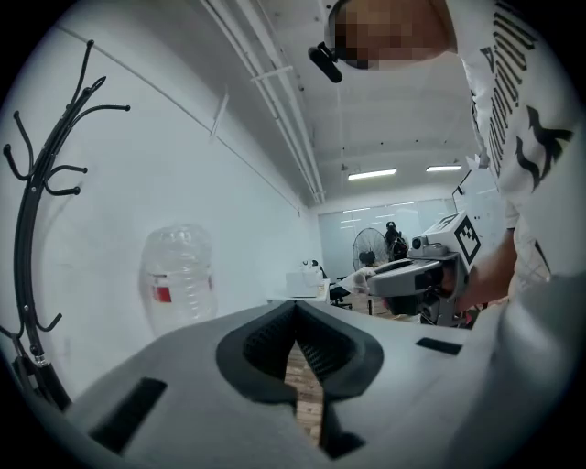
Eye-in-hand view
- depth diff the spot at (356, 304) - the spot at (304, 108): 0.47 m
- the spot at (296, 232) range from camera: 2.58 m
- lens-to-spot at (335, 192) distance: 4.00 m
- lens-to-spot at (196, 233) distance: 0.46 m
